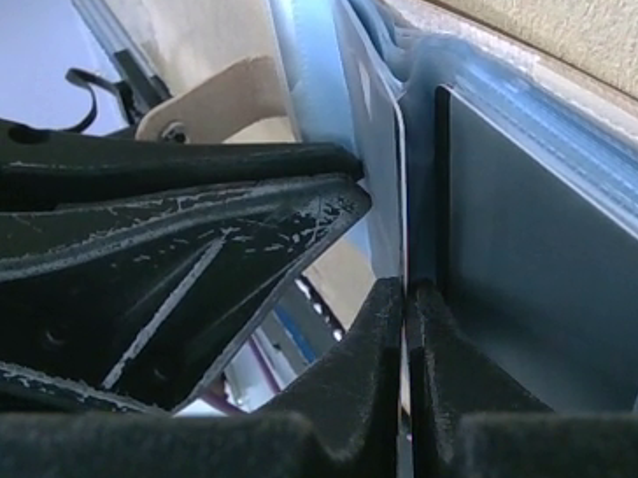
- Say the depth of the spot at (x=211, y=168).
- ~0.173 meters
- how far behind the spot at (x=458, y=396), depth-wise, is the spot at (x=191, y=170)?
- ~0.091 meters
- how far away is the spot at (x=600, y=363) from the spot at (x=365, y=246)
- ~0.115 meters
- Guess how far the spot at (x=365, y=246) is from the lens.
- ~0.218 meters
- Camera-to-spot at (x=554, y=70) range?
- ~0.098 meters
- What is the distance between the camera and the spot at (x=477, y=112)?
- ~0.117 meters
